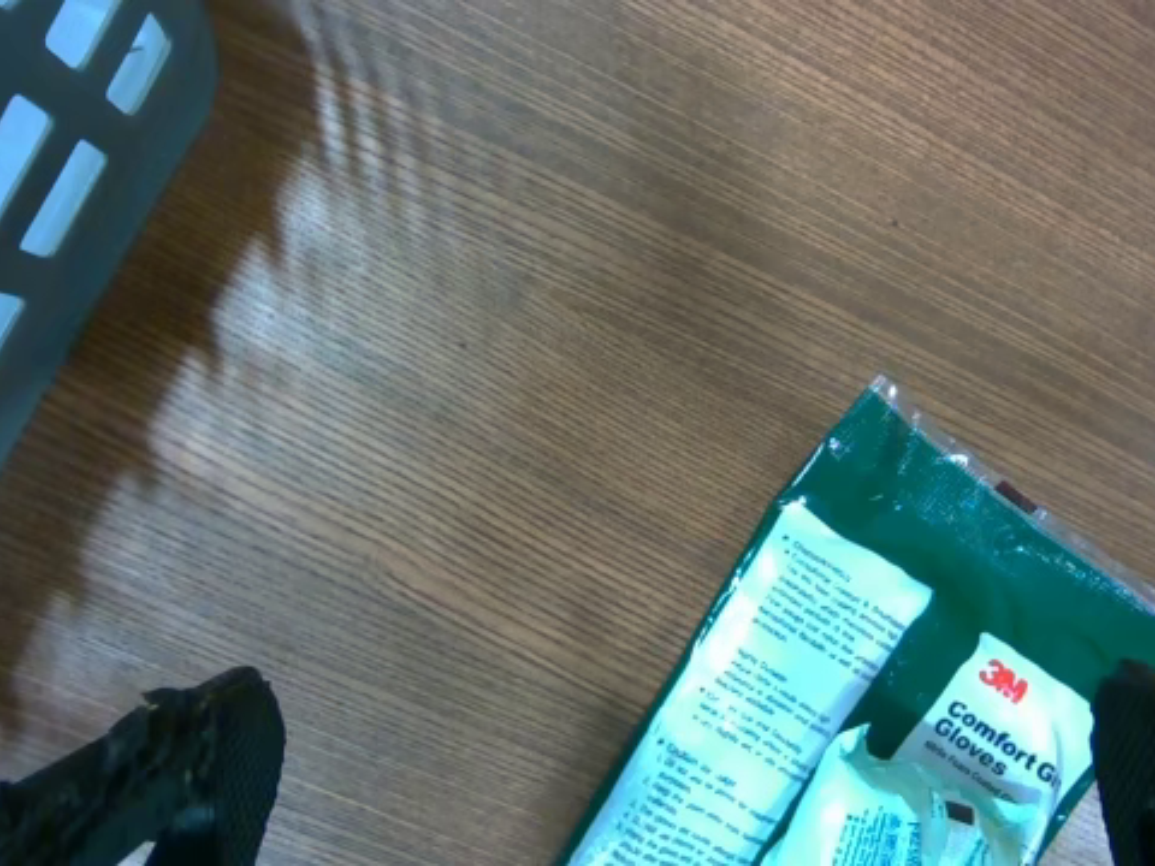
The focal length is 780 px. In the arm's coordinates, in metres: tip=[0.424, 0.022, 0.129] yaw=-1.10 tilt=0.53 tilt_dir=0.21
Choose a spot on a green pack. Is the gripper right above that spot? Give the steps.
Green pack: pixel (922, 621)
Going straight down, the gripper lands at: (614, 574)
Offset right in the image ≈ 0.092 m
Offset up in the image ≈ -0.013 m
Image right, in the arm's axes = (cos(yaw), sin(yaw)) = (cos(-1.10), sin(-1.10)) = (0.454, -0.891)
Image up, in the arm's axes = (-sin(yaw), cos(yaw)) = (0.891, 0.454)
Move = offset right × image right + offset up × image up = 0.092 × (0.454, -0.891) + (-0.013) × (0.891, 0.454) = (0.030, -0.088) m
New position = tip + move = (0.424, 0.022) + (0.030, -0.088) = (0.454, -0.066) m
Distance to move = √(0.030² + (-0.088)²) = 0.093 m
Lined up (within 0.02 m)? 0.093 ≥ 0.02, so no
